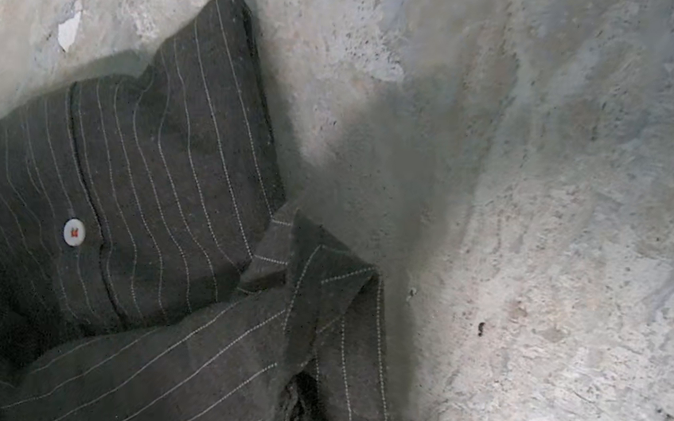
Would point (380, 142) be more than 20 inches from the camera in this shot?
No
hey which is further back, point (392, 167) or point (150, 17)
Point (150, 17)
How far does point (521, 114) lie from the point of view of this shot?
About 7.5 inches
